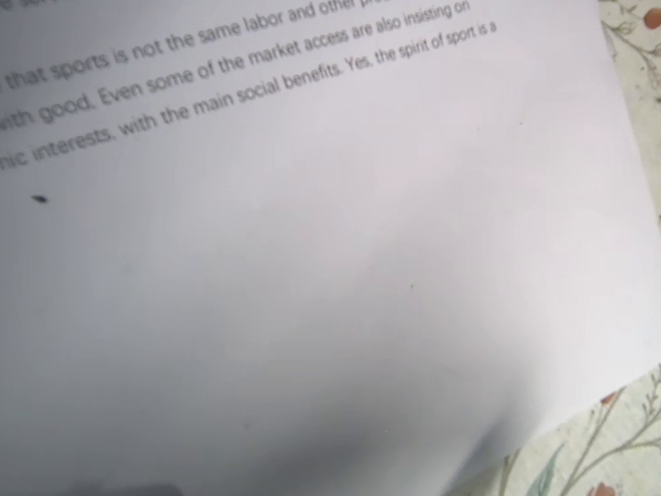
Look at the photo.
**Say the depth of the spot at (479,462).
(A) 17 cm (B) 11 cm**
B

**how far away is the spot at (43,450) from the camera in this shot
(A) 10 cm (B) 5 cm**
A

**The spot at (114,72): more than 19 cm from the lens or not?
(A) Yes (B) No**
B

